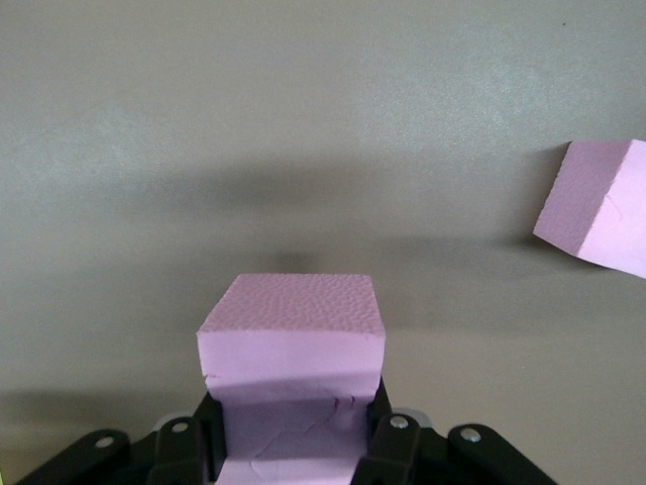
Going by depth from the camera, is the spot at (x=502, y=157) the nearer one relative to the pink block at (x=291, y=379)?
no
